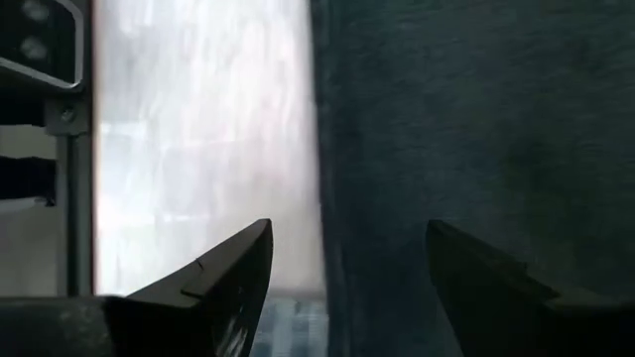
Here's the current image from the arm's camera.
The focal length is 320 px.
Q1. left/right distance from the fingertips to the dark trousers at pixel (476, 130)
I need it in inches.
A1. right 2.3 inches

Q2. How far forward is the dark trousers at pixel (476, 130), measured from the fingertips along where the gripper points? I need it in inches.
A2. ~1.7 inches

Q3. In the gripper's own frame, where vertically is the dark trousers at pixel (476, 130) compared with the gripper's line of pointing? I need it in inches.
A3. up 1.0 inches

